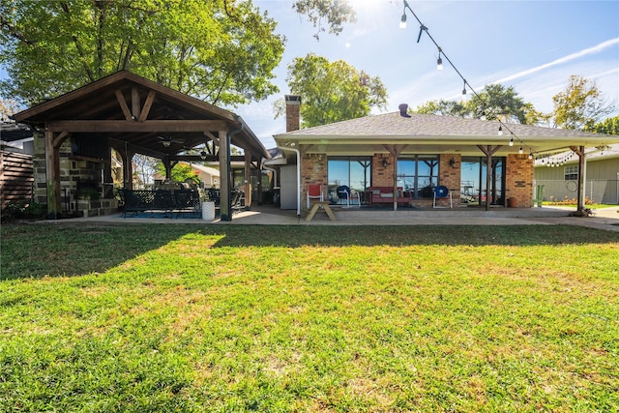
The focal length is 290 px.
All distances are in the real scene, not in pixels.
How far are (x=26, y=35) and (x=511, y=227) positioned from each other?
1787 centimetres

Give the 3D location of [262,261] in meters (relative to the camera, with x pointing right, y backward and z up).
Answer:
(-0.69, -4.28, -0.81)

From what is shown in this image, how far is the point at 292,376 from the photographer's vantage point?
1800 mm

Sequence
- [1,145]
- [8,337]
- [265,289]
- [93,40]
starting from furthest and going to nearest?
[93,40] > [1,145] > [265,289] > [8,337]

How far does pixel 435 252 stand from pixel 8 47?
57.5 feet

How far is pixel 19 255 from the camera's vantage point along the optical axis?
4.32 m

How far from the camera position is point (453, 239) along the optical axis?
593 centimetres

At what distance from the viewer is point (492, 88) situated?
2894cm

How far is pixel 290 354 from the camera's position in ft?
6.67

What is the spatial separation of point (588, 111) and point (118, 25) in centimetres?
3242

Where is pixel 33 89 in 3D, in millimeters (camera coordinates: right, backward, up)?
(-12907, -13609, 5470)

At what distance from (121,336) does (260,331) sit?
3.47ft

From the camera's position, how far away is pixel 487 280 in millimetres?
3533

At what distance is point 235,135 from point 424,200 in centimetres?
771

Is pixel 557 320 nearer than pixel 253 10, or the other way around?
pixel 557 320

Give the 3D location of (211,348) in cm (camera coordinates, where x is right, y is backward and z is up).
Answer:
(-70, -208, -102)

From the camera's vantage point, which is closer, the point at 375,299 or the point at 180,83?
the point at 375,299

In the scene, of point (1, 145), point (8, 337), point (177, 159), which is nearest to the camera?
point (8, 337)

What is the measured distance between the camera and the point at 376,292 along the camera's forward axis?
3119 millimetres

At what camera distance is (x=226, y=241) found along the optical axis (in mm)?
5625

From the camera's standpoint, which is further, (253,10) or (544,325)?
(253,10)

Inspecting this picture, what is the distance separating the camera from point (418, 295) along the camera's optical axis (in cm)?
304

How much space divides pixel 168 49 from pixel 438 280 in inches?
617
